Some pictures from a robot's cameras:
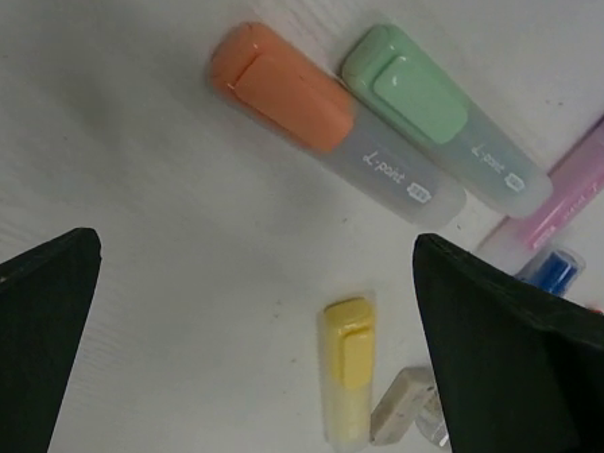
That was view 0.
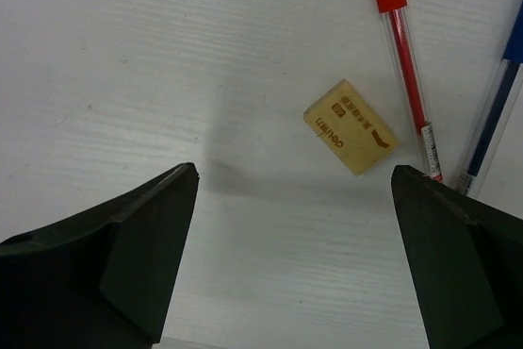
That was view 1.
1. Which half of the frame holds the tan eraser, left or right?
Right
